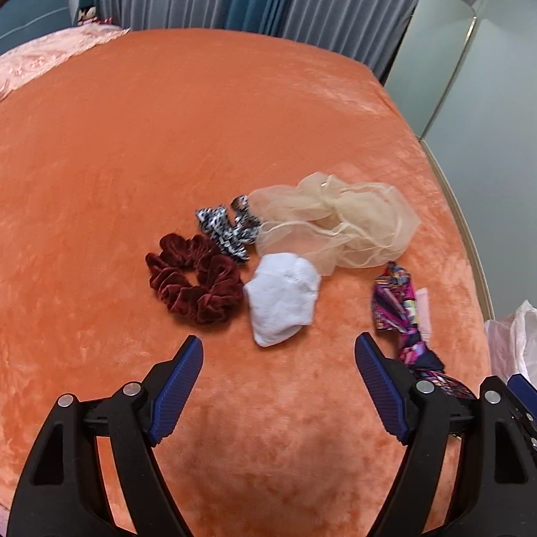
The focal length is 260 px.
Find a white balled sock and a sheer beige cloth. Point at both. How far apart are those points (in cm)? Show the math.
White balled sock: at (283, 298), depth ≈ 18.3 cm
Sheer beige cloth: at (338, 223), depth ≈ 23.5 cm
Gap in the image plane ≈ 8.4 cm
Depth gap = 23.5 - 18.3 = 5.2 cm
Straight-line distance = √(gap in the image plane² + depth gap²) = √(8.4² + 5.2²) = 9.9 cm
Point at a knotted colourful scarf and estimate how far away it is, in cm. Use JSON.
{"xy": [396, 306], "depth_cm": 21.4}
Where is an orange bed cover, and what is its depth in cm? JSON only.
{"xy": [111, 207], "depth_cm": 23.1}
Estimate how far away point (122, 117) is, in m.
0.316
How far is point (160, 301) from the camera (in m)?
0.198
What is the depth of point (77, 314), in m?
0.170
